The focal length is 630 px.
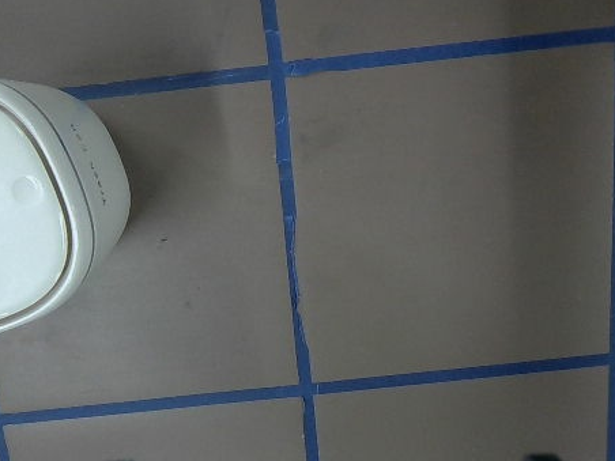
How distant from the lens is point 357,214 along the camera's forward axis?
0.46 metres

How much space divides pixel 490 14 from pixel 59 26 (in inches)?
11.47

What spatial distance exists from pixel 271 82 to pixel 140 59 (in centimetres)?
9.0

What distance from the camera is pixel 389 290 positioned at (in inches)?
18.63

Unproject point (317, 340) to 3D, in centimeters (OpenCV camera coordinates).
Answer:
(0.8, 8.4, 47.9)

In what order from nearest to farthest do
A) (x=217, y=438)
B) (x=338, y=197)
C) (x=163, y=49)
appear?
(x=163, y=49) → (x=338, y=197) → (x=217, y=438)

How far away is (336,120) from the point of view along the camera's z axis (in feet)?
1.45

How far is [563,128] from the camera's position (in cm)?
45.1

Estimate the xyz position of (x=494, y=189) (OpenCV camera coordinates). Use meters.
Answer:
(0.135, -0.029, 0.459)

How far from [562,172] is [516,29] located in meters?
0.11

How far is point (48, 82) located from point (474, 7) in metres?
0.29

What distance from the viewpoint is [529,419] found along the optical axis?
0.50m

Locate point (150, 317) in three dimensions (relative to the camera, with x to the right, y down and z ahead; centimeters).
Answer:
(-11.8, 6.6, 46.9)

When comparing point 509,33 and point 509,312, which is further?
point 509,312

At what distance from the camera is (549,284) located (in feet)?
1.56

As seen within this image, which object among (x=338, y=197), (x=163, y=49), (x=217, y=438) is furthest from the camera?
(x=217, y=438)

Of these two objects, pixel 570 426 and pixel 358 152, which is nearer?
pixel 358 152

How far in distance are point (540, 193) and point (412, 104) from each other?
0.377 feet

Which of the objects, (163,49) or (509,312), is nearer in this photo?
(163,49)

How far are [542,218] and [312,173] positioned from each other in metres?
0.17

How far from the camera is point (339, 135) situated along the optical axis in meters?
0.45

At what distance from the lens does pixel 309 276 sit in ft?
1.53

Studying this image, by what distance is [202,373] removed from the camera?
0.48 meters
